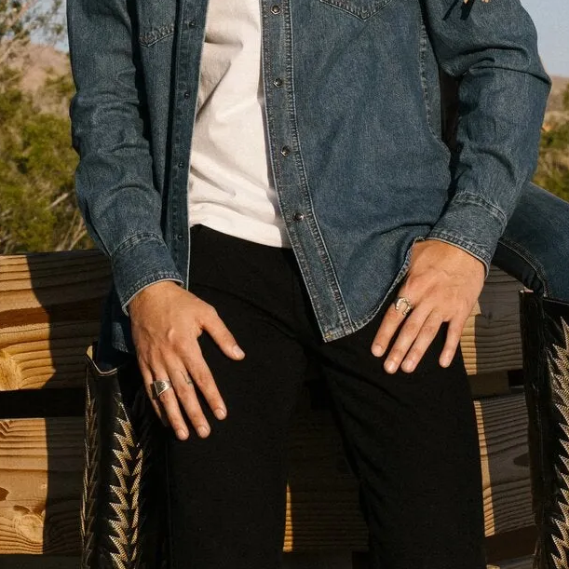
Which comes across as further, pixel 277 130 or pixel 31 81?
pixel 31 81

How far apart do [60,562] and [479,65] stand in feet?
6.92

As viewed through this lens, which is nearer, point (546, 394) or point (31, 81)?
point (546, 394)

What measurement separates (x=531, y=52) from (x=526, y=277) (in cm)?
40

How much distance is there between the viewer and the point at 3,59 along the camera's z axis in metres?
13.3

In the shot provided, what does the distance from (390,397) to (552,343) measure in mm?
411

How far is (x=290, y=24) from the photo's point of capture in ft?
9.12

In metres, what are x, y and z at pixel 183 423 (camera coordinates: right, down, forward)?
(-0.15, 0.21, 2.73)

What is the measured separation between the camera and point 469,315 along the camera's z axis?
2.77 metres

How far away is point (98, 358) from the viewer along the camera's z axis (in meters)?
2.93

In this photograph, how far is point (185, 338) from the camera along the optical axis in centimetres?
270

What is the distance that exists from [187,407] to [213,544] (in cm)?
22

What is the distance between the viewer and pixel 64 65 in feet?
204

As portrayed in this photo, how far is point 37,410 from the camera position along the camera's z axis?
4.39 metres

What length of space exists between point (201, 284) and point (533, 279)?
59 cm

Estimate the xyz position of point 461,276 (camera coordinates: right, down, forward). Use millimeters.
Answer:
(276, -13, 2735)

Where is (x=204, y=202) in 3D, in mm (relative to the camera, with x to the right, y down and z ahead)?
(-129, -132, 2824)

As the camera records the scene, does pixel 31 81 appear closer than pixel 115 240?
No

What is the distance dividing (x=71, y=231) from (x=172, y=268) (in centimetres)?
1081

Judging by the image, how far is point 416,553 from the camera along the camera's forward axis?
2764 mm

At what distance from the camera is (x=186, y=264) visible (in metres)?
2.78
